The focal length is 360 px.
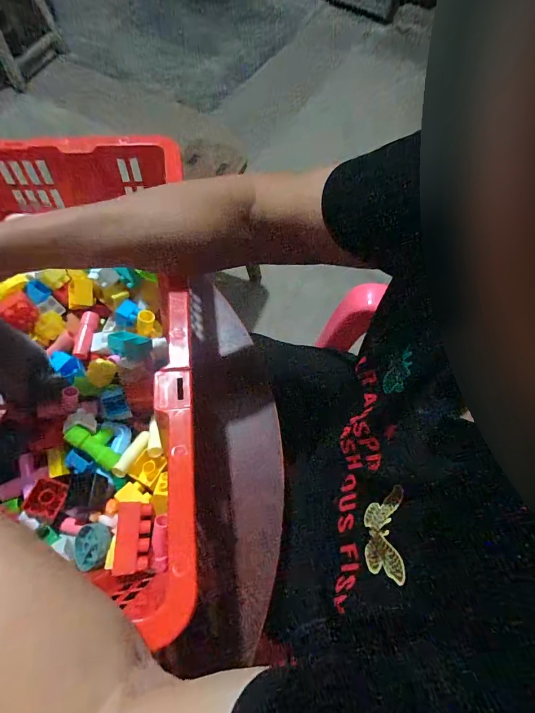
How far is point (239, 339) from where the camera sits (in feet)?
1.57

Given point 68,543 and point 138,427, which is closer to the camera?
point 68,543

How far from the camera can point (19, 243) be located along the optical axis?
27.0cm

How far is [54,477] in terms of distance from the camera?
362 mm

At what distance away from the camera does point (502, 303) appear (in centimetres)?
26.3

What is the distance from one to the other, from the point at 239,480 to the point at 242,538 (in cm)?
5.9

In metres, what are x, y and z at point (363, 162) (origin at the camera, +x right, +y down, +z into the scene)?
(0.071, -0.143, 0.268)

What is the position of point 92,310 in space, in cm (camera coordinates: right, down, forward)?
(-20.9, -5.5, 43.3)

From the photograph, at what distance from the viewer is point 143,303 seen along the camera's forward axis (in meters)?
0.43

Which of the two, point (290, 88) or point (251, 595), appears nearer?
point (251, 595)

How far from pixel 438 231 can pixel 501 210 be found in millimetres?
40

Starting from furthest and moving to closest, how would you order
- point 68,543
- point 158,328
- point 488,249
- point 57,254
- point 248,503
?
1. point 158,328
2. point 248,503
3. point 68,543
4. point 57,254
5. point 488,249

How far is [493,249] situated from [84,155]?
0.42 m

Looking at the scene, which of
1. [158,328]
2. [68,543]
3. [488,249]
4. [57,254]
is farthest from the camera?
[158,328]

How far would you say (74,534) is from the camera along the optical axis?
1.178 feet

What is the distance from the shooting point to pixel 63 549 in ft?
1.09

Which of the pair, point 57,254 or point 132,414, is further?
point 132,414

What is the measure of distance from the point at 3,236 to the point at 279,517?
35.5 centimetres

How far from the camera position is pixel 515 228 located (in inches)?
9.71

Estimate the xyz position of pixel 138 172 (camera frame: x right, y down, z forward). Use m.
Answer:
(-0.156, -0.222, 0.438)

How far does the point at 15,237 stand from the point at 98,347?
0.17m

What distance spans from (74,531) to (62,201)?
385mm

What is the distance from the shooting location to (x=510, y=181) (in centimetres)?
23.7
